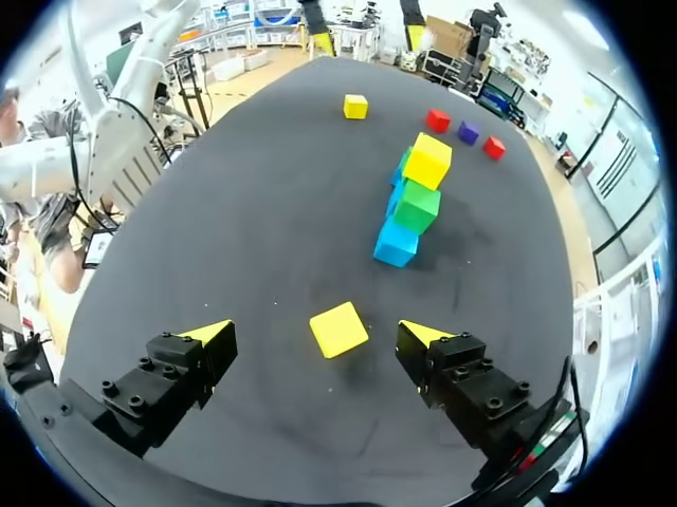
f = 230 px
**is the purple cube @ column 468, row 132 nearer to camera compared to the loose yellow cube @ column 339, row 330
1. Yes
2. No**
2. No

